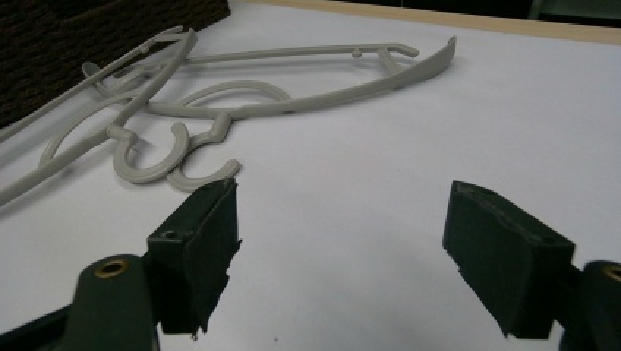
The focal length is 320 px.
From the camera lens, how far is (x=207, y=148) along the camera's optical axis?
0.899 ft

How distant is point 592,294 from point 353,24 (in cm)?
42.6

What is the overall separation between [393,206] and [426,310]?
0.067 meters

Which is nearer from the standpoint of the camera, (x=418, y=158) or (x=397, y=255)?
(x=397, y=255)

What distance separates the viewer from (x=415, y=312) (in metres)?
0.158

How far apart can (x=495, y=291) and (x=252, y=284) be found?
13.5cm

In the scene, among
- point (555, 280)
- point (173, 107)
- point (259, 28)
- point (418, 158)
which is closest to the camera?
point (555, 280)

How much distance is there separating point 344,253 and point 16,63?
0.394 metres

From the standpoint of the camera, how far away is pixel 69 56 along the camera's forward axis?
1.193ft

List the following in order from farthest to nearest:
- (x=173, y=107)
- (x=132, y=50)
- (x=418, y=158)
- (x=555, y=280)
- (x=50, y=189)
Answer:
(x=132, y=50)
(x=173, y=107)
(x=50, y=189)
(x=418, y=158)
(x=555, y=280)

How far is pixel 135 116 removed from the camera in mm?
329

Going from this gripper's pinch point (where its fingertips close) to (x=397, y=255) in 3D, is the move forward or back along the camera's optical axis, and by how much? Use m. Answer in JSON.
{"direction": "forward", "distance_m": 0.069}

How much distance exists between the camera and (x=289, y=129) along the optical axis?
277 mm

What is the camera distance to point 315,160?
245mm

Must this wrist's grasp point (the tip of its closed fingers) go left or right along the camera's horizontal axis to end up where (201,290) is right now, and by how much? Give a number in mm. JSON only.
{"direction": "left", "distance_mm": 34}

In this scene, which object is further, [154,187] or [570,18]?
[570,18]

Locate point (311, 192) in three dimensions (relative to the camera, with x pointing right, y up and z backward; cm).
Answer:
(0.1, -1.2, -22.3)

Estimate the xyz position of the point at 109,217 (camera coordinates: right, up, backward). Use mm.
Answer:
(-148, -31, -234)

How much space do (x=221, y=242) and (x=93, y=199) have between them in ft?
0.723

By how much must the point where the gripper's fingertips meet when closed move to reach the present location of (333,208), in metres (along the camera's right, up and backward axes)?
(0.007, -0.015, -0.099)

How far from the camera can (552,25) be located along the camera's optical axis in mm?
377

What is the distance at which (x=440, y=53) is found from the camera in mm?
289

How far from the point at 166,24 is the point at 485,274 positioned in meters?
0.491

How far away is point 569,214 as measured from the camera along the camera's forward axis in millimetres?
183

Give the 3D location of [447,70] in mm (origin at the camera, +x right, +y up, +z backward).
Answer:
(134, 102, -309)

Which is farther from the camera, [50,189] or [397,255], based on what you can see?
[50,189]

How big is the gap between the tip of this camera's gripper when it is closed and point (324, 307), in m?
0.083
